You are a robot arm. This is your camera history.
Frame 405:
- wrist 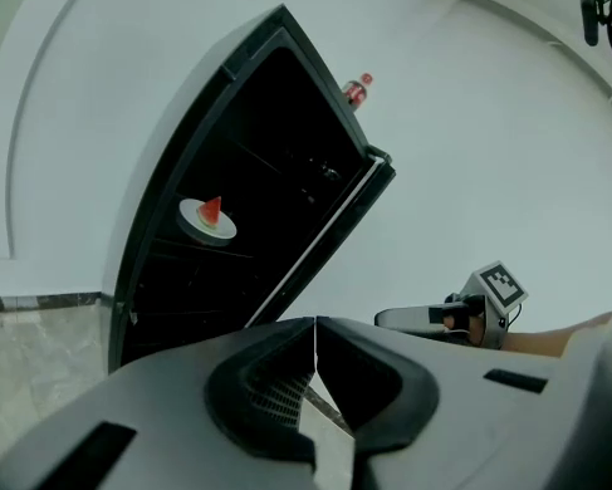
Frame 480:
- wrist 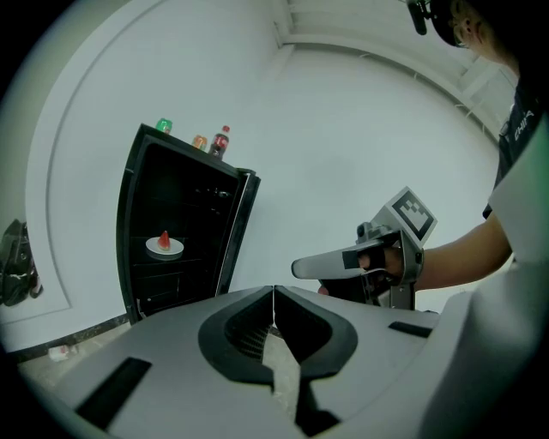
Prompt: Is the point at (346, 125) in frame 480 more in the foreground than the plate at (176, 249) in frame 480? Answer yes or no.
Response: No

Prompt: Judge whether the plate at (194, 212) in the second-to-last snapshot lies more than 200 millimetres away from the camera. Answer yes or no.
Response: Yes

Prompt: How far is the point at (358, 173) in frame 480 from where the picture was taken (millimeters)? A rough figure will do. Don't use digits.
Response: Seven hundred fifteen millimetres

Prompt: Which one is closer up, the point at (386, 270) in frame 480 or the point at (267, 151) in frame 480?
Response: The point at (386, 270) in frame 480

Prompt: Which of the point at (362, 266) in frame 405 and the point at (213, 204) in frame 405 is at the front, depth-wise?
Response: The point at (213, 204) in frame 405

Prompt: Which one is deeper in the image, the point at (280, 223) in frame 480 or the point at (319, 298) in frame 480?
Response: The point at (280, 223) in frame 480

